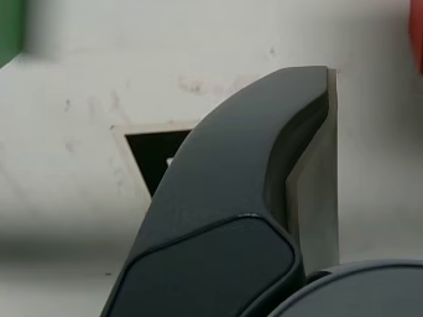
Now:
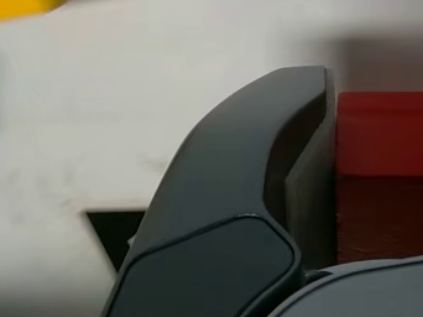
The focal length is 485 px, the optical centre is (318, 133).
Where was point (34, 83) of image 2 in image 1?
[91, 15]
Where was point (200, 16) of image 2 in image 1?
out of view
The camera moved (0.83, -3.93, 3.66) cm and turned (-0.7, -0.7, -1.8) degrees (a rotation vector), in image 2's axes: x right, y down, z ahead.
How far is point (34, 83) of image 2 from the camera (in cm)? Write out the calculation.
Same point in image 1: (91, 15)
Lens distortion: too large to triangulate
Estimated depth ≈ 17.6 cm
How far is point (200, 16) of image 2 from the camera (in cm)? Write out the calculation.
Same point in image 1: out of view, so can't triangulate
Estimated depth ≈ 15.6 cm
